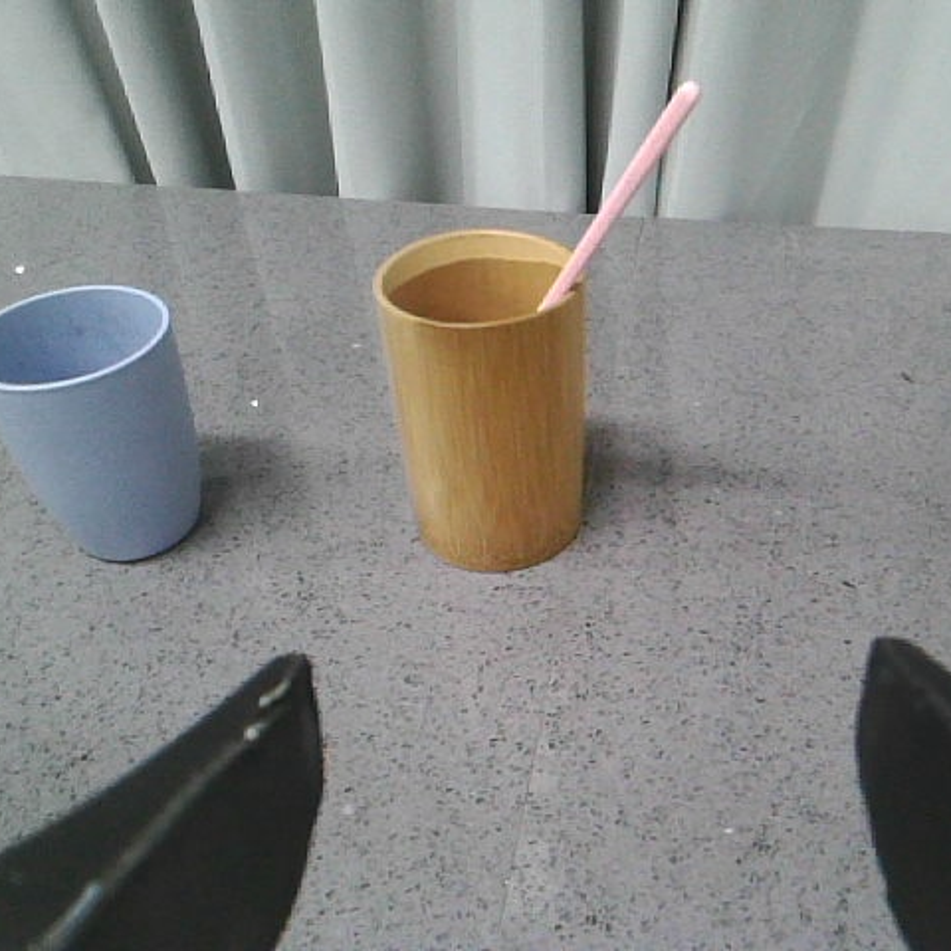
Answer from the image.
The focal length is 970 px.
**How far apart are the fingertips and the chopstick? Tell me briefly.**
The distance separating the chopstick from the fingertips is 25.3 centimetres.

